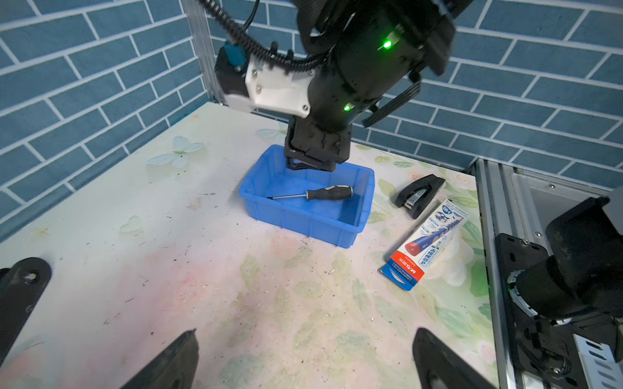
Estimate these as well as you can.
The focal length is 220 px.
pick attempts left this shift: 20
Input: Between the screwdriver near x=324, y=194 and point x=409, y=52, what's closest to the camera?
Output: point x=409, y=52
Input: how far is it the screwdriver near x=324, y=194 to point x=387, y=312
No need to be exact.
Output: 199 mm
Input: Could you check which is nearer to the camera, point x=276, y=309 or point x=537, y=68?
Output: point x=276, y=309
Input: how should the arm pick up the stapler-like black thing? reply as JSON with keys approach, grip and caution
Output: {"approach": "from above", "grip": "close on both sides of the body", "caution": "don't squeeze the top and base together"}
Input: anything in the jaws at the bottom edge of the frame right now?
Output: No, the jaws at the bottom edge are open and empty.
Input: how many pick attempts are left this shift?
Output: There are 20 pick attempts left this shift.
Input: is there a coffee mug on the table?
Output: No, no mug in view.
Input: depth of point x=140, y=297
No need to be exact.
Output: 290 mm
